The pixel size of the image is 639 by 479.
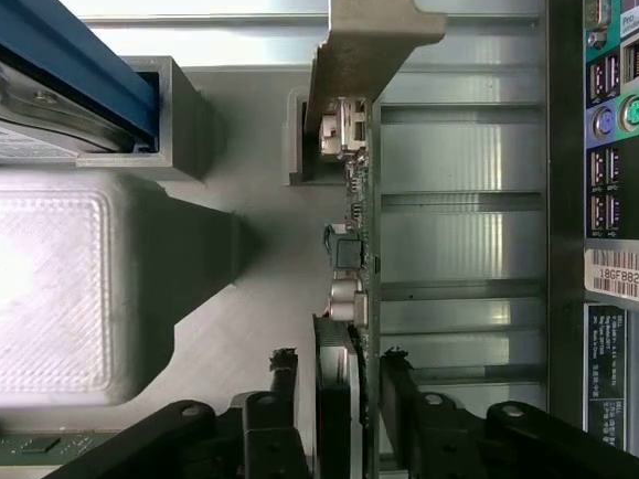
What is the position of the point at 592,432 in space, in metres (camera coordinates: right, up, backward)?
(0.116, -0.082, -0.184)

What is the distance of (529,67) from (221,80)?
13.6 centimetres

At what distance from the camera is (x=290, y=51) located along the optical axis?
0.192 metres

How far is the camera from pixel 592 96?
0.174 m

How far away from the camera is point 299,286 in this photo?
19.0 centimetres

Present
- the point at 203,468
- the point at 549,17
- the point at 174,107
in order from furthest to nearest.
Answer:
the point at 549,17
the point at 174,107
the point at 203,468

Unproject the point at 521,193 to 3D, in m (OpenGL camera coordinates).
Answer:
(0.090, 0.021, -0.195)

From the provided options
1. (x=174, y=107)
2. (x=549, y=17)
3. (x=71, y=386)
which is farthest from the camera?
(x=549, y=17)

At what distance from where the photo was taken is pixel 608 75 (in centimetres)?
16.5

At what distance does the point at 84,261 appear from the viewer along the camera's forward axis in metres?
0.048

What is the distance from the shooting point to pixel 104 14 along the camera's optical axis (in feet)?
0.621

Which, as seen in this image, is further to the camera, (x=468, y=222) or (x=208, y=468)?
(x=468, y=222)

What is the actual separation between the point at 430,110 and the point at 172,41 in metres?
0.119

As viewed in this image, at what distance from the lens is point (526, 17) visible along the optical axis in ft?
0.628

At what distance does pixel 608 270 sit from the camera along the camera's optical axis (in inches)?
6.58

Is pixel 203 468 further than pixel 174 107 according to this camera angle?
No

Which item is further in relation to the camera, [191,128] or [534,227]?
[534,227]

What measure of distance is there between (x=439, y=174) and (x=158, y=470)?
0.157 m

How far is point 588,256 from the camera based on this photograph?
17.8 cm

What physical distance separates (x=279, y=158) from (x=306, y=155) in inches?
1.09

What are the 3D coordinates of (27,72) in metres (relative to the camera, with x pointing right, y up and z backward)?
(-0.058, 0.033, -0.084)

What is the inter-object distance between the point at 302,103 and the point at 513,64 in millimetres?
106

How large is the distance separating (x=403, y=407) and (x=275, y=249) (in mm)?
96
